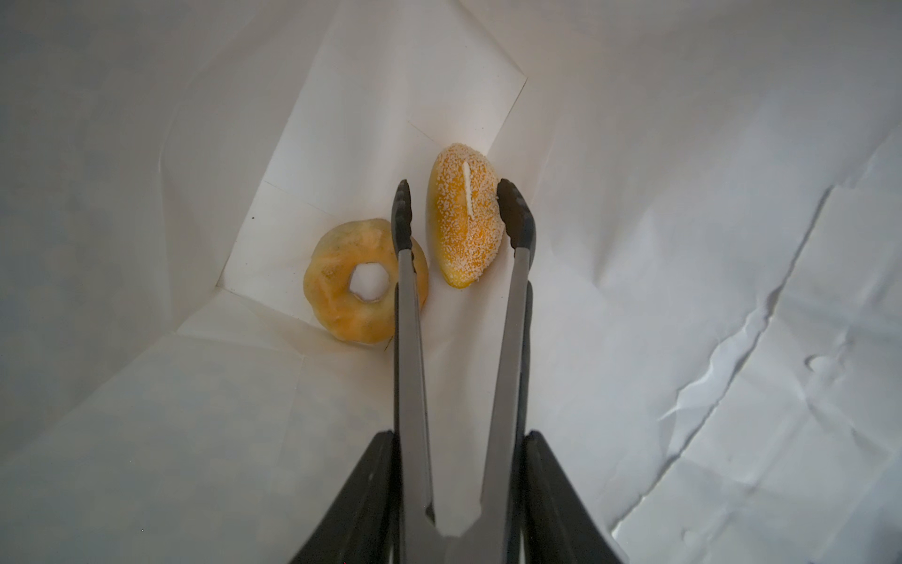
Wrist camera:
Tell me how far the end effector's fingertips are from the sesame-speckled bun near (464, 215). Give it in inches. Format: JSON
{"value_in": 5.0}
